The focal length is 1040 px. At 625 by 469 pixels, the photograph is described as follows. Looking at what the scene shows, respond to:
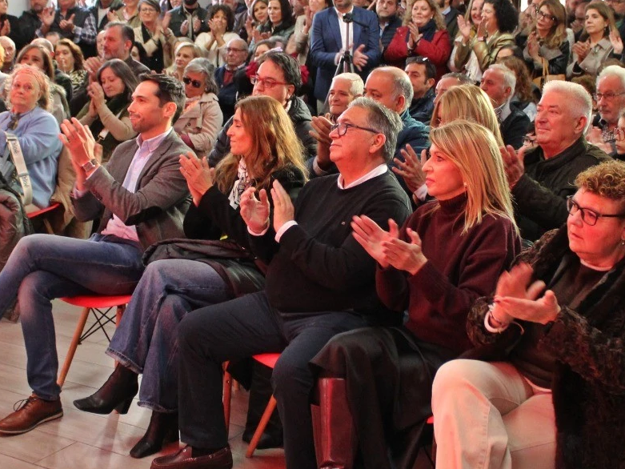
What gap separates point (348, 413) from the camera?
269 cm

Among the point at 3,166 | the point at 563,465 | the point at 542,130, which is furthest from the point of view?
the point at 3,166

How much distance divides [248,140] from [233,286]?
0.48 m

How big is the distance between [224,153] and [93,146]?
1.00m

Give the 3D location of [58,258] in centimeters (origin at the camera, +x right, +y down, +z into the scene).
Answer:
(-87, 8, 351)

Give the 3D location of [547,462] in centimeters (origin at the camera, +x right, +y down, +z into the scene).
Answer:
(56, 55, 249)

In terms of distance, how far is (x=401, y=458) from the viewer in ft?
8.95

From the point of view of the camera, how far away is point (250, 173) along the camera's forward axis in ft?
11.2

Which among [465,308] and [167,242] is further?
[167,242]

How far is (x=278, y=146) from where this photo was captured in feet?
11.3

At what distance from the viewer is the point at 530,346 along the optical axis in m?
2.63

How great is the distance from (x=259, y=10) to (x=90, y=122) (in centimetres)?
322

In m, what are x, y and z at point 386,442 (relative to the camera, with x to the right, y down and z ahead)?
(0.19, 0.54, 2.71)

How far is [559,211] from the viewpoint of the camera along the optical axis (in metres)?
3.42

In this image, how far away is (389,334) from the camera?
279cm

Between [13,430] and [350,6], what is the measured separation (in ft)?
15.4

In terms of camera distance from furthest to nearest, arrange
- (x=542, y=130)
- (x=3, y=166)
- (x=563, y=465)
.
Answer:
(x=3, y=166)
(x=542, y=130)
(x=563, y=465)

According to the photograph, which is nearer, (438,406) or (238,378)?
(438,406)

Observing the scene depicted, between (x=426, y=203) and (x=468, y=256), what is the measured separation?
31 cm

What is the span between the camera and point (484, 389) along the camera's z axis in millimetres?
2467

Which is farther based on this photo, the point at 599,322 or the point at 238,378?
the point at 238,378

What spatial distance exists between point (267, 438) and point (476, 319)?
3.57 feet

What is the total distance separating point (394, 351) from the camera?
2.73m
